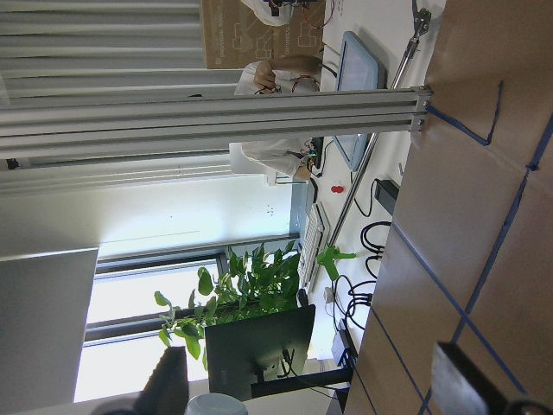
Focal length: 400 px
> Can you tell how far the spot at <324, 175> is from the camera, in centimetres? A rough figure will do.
Maybe 133 centimeters.
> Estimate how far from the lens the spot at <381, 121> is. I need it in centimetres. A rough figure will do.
Approximately 62 centimeters.
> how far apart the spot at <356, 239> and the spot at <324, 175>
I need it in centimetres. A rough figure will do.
29 centimeters
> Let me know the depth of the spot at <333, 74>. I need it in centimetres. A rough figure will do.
I'd say 115 centimeters.
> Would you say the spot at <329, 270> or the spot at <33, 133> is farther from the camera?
Probably the spot at <329, 270>.
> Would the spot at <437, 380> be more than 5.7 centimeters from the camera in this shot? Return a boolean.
True
